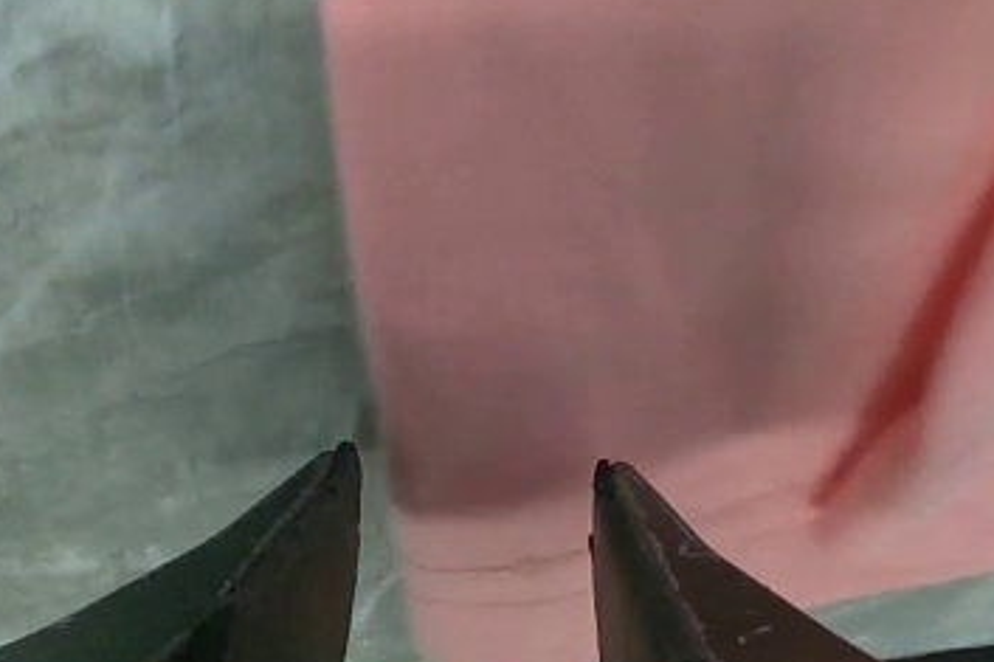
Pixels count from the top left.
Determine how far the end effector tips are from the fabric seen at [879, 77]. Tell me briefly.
About 7.3 centimeters.
